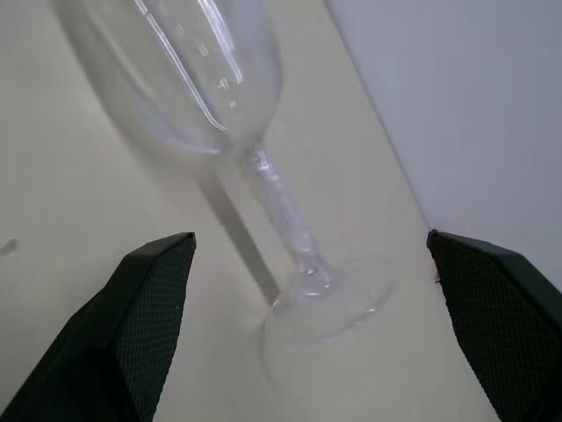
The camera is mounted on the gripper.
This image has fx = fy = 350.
Based on this photo, what's the distance between pixel <486, 185> and pixel <261, 287> in millimeters? A rough figure will do.
=> 411 mm
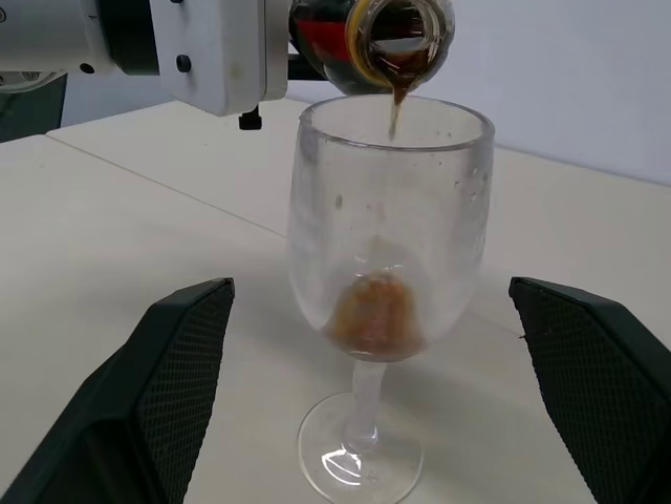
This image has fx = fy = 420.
Based on this photo, what's the distance between pixel <386, 357> and pixel <371, 317> in millimeters? A rough figure will do.
=> 19 mm
